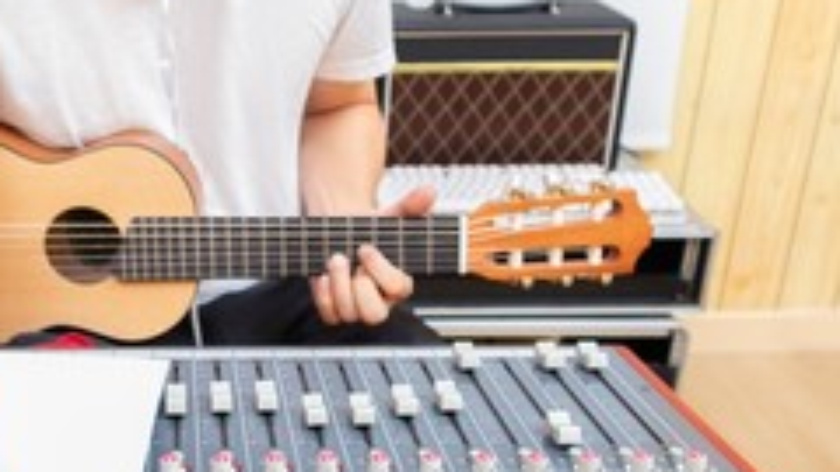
Q: please estimate depth for the guitar amplifier at (509,85)
Use centimeters. Return JSON.
A: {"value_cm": 188}
